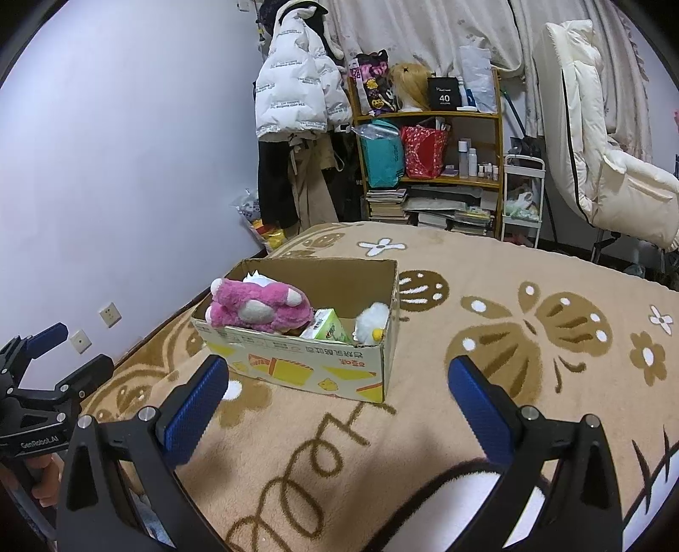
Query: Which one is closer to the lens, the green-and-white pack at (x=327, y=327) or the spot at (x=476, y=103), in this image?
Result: The green-and-white pack at (x=327, y=327)
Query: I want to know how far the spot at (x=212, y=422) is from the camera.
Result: About 27.7cm
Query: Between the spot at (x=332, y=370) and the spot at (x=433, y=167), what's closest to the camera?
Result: The spot at (x=332, y=370)
